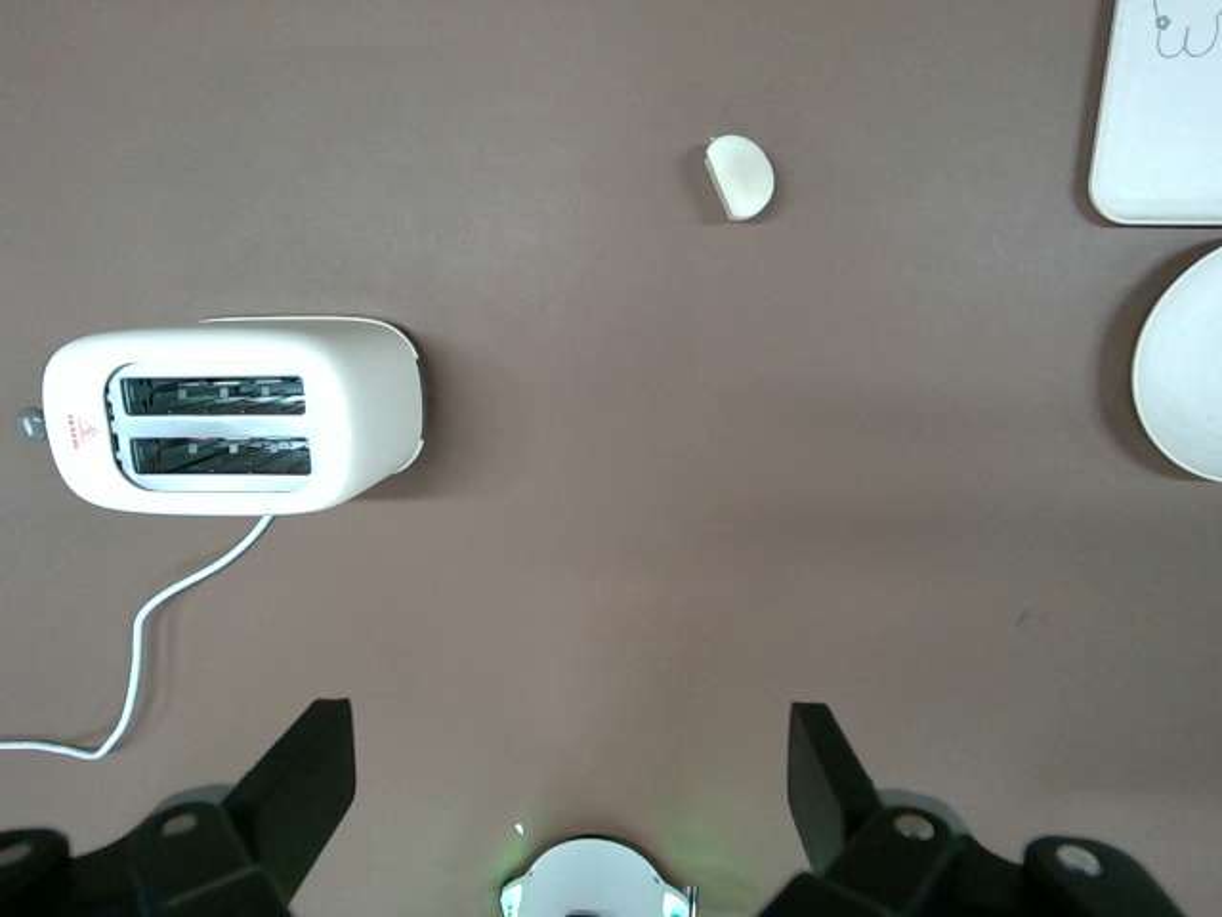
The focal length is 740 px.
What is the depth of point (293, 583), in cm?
69.1
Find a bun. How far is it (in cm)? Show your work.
Location: (737, 178)
Opposite edges: (726, 137), (758, 212)
Apparent size = sqrt((758 - 726)^2 + (212 - 137)^2) = 82 px
True size: about 6.2 cm
Distance from the camera = focal length * true size / apparent size = 740 * 6.2 / 82 = 56.0 cm
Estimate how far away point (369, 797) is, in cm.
73.7
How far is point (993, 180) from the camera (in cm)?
58.3
